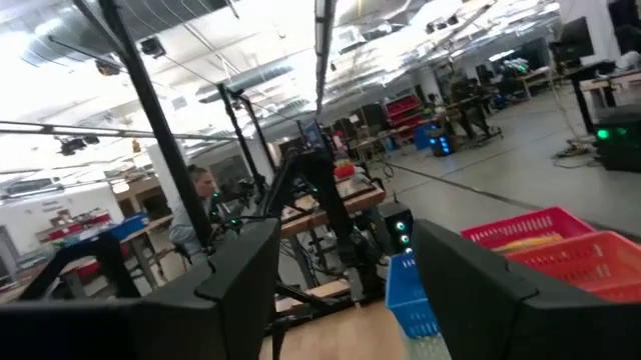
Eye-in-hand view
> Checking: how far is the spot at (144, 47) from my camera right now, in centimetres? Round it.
about 335 cm
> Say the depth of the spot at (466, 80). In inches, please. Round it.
about 223 in
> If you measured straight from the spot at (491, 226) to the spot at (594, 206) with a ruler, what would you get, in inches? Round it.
about 108 in
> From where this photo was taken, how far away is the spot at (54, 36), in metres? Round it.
about 2.41 m
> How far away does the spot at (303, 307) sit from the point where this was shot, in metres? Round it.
about 0.91 m
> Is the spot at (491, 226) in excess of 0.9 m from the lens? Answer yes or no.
no
